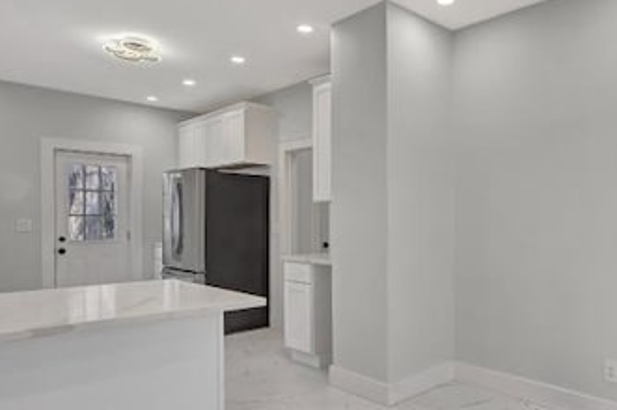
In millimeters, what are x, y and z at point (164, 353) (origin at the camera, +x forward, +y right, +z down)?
(2147, -557, 608)

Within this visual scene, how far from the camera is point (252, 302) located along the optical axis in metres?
2.13

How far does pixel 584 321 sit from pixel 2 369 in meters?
2.84

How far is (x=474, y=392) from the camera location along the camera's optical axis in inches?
128

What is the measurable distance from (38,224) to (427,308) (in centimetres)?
437

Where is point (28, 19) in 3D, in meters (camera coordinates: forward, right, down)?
(4.04, -1.91, -1.30)

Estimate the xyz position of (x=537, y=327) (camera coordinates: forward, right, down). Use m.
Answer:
(3.03, 1.51, 0.81)

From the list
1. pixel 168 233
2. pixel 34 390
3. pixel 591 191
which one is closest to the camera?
pixel 34 390

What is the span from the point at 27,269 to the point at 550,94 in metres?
5.38

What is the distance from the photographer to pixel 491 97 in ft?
11.0

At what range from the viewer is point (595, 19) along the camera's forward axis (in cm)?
279

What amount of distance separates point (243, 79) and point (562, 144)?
3.36 m

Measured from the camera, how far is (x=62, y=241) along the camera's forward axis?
603cm

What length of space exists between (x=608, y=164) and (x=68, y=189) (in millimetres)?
5544

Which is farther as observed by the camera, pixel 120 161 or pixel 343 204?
pixel 120 161

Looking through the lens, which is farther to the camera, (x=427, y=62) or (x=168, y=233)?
(x=168, y=233)

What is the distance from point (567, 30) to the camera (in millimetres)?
2933

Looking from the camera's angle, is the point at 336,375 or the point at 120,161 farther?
the point at 120,161

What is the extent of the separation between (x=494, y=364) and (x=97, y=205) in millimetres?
4894

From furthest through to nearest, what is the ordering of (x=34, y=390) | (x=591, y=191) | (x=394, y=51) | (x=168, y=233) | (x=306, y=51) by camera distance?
(x=168, y=233)
(x=306, y=51)
(x=394, y=51)
(x=591, y=191)
(x=34, y=390)

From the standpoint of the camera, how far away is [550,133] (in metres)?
3.00

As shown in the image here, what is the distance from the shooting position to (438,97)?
11.7ft

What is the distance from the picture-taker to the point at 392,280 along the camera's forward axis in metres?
3.22
